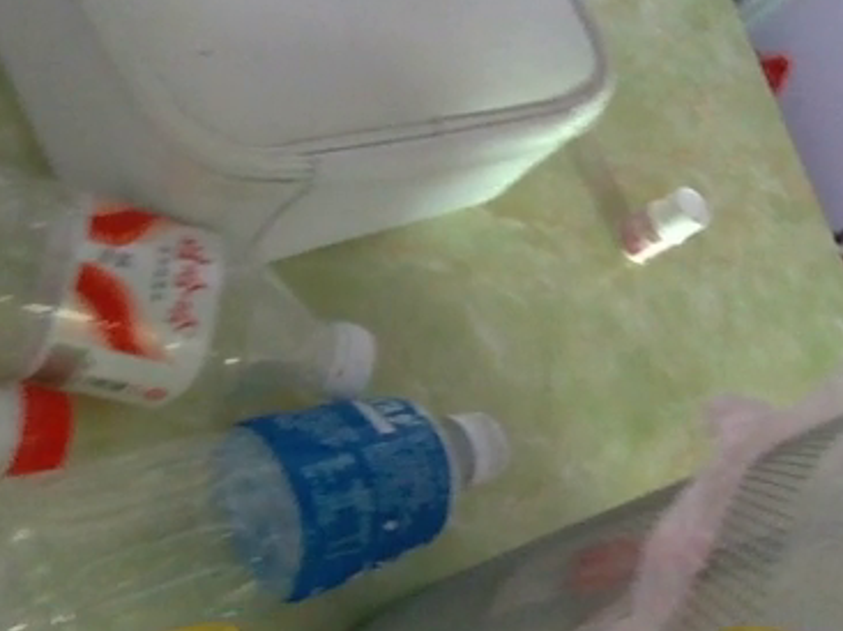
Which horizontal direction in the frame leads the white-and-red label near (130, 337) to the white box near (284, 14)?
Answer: right
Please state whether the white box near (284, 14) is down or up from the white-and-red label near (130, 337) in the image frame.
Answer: up
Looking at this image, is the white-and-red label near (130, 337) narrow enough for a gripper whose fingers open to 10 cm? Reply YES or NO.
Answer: YES
